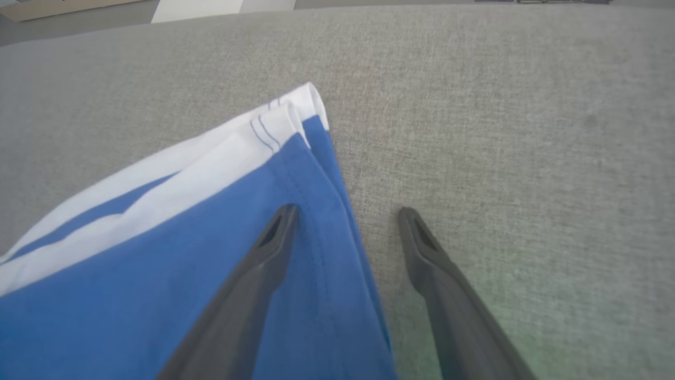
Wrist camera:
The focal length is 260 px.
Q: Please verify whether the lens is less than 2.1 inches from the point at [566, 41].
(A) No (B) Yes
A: (A)
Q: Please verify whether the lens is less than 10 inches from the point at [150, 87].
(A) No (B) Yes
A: (B)
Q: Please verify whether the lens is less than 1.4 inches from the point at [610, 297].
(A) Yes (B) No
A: (B)
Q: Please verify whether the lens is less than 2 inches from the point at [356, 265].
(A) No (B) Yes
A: (A)
